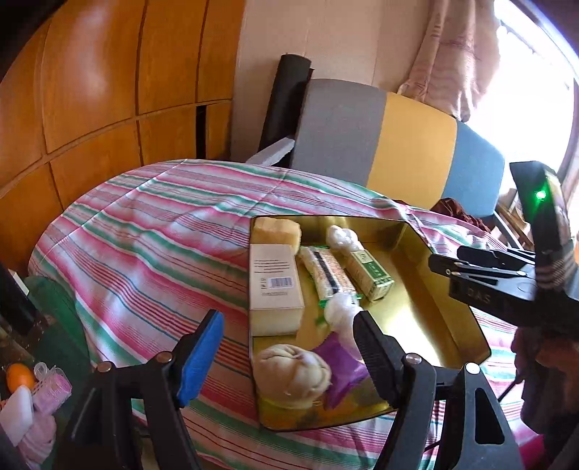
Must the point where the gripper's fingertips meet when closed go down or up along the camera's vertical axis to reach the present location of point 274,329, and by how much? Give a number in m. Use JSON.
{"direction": "down", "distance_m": 0.045}

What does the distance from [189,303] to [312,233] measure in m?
0.212

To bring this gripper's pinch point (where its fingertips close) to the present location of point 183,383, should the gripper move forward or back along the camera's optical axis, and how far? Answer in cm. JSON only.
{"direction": "back", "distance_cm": 6.6}

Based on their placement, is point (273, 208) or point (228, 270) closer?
point (228, 270)

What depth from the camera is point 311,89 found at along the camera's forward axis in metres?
0.845

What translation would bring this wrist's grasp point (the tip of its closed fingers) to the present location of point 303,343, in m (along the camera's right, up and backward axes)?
(0.018, -0.065, -0.098)

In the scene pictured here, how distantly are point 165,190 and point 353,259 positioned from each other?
444mm

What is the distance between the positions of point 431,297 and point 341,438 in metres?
0.250

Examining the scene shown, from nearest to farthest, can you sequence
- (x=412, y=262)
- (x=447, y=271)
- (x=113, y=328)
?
(x=447, y=271), (x=113, y=328), (x=412, y=262)

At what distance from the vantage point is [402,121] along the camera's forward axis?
2.570ft

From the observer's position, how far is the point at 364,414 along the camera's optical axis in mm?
169

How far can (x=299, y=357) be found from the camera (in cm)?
14.1

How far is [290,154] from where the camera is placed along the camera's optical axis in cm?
100.7

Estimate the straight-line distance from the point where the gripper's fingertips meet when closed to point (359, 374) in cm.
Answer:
11.2

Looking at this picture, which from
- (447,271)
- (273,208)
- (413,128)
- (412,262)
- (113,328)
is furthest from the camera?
(413,128)

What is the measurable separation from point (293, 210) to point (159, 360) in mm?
391

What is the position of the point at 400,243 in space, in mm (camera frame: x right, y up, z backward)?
(207, 17, -373)

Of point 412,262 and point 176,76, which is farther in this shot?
point 176,76

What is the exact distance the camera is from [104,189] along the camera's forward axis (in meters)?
0.450

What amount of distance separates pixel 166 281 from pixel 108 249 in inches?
5.86

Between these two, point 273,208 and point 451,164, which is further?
point 451,164

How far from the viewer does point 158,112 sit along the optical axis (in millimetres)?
649

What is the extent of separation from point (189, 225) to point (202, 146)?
0.874 m

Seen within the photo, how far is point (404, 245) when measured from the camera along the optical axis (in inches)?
14.28

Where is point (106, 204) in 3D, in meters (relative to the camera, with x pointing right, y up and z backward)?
(-0.436, 0.117, -0.395)

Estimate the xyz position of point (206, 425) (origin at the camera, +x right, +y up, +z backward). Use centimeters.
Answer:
(-7.4, -15.8, -14.8)

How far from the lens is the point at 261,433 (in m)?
0.150
